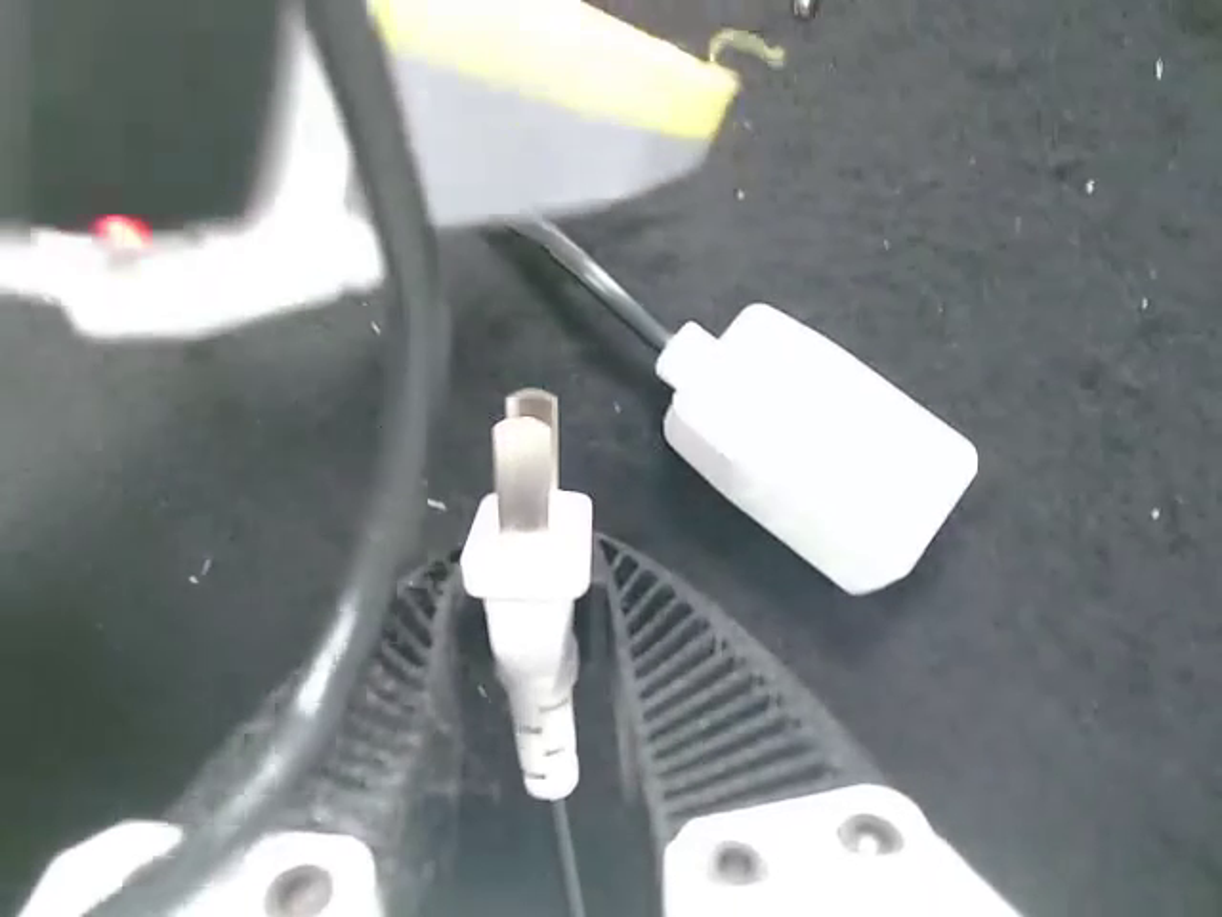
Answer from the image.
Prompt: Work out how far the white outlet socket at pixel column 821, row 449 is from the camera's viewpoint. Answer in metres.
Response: 0.14 m.

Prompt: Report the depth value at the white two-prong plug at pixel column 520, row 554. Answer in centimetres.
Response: 11 cm.

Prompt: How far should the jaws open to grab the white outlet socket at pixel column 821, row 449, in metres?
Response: 0.03 m.

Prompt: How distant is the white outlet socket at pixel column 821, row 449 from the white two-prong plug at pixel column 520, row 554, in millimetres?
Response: 61 mm.

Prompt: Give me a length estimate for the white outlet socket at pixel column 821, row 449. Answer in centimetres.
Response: 6 cm.

